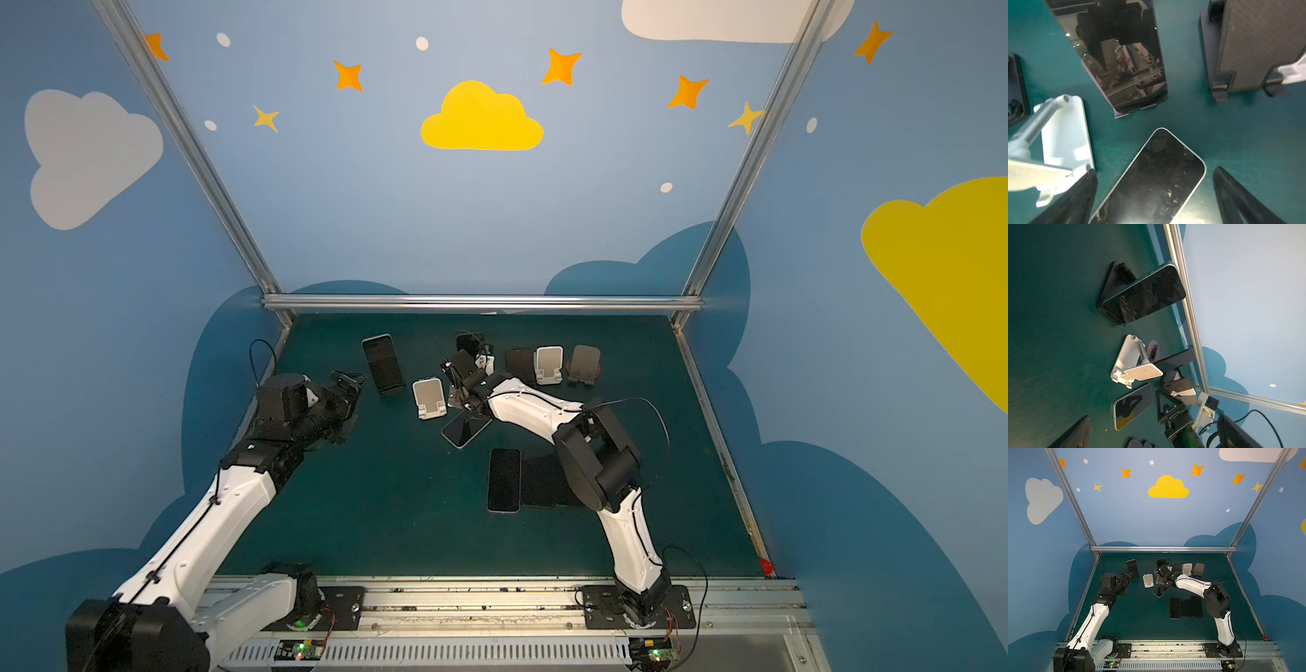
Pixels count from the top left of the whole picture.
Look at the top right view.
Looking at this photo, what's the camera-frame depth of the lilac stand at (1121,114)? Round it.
~7 inches
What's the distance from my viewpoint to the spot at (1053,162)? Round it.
~7 inches
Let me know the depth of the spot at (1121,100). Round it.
~6 inches
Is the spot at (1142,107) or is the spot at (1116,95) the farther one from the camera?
The spot at (1142,107)
